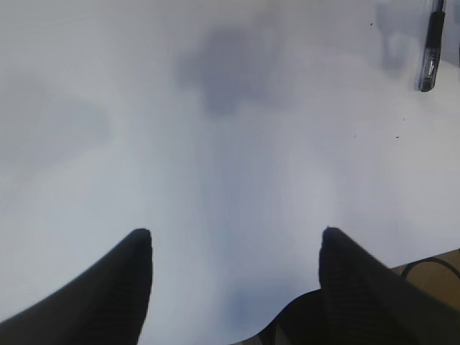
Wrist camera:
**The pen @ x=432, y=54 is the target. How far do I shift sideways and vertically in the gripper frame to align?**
right: 17.0 centimeters; up: 4.8 centimeters

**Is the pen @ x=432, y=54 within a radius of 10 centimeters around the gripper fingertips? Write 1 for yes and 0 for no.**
0

